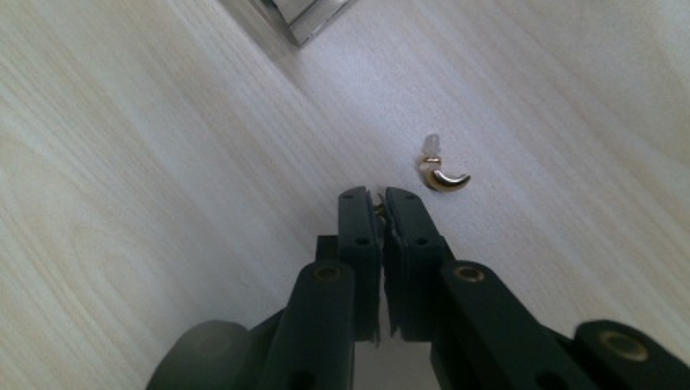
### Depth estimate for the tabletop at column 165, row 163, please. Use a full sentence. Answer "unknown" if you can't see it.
In this image, the depth of the tabletop at column 165, row 163 is roughly 113 millimeters.

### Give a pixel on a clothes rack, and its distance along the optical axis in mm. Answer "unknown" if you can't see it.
unknown

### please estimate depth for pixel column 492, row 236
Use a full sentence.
Looking through the camera, pixel column 492, row 236 is about 112 millimeters away.

